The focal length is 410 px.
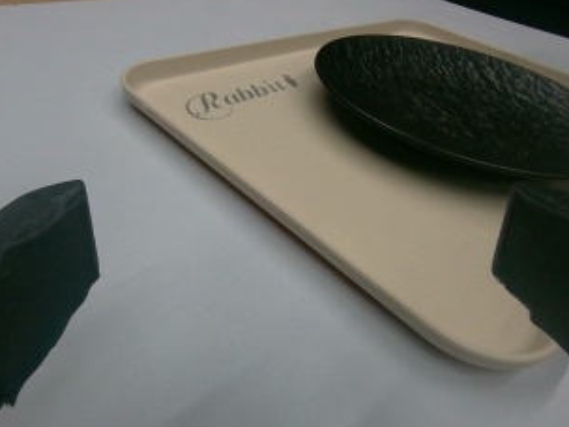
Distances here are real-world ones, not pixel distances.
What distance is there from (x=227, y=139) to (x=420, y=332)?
14.5 centimetres

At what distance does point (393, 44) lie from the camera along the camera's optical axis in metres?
0.348

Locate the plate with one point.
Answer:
(472, 100)

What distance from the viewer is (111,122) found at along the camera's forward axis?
22.8cm

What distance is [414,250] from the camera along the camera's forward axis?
188 millimetres

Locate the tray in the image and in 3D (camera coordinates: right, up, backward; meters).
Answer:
(358, 220), at (0.035, -0.003, -0.197)

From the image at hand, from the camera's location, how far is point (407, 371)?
139mm

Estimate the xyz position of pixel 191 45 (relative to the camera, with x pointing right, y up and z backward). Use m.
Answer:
(-0.080, 0.144, -0.344)

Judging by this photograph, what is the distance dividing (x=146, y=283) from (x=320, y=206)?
9.1cm

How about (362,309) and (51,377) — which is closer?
(51,377)

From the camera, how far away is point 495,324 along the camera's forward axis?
0.531ft

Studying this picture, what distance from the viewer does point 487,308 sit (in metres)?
0.168

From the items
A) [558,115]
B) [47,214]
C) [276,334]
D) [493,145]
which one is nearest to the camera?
[47,214]

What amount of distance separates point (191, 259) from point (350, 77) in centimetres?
19.2

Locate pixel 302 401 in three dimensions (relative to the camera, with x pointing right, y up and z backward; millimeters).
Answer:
(5, -58, -125)

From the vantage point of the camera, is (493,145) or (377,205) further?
(493,145)

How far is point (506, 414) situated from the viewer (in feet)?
0.437

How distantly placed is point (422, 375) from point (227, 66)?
25.4 cm

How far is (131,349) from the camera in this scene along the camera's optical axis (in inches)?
5.02
